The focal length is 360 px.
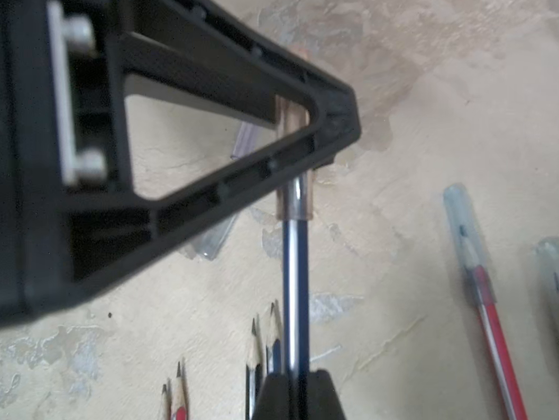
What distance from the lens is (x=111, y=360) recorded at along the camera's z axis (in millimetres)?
200

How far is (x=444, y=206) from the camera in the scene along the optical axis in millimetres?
159

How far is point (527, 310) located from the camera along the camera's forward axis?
141mm

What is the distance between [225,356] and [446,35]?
0.190 meters

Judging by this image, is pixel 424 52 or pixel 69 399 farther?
pixel 69 399

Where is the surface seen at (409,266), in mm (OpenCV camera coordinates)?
(59, 23, 160)

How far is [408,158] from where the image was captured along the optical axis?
0.172m

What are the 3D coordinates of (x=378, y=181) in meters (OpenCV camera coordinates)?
(0.049, -0.013, 0.174)

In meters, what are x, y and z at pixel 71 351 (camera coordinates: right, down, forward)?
(-0.117, 0.074, 0.210)

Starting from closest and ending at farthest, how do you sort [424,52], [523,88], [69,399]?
[523,88] → [424,52] → [69,399]

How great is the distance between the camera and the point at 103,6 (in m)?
0.067

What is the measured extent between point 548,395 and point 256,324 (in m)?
0.123

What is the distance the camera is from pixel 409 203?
0.167 m

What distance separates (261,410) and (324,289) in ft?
0.306

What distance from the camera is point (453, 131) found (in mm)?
168

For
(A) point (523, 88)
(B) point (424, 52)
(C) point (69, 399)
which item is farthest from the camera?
(C) point (69, 399)

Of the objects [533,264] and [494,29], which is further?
[494,29]

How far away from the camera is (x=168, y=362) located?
0.189m

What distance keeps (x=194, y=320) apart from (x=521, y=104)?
0.188 meters

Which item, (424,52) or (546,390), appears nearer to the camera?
(546,390)

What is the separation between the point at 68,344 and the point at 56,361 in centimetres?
1.1

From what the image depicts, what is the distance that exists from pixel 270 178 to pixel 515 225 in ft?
0.394

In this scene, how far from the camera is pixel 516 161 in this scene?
155 millimetres
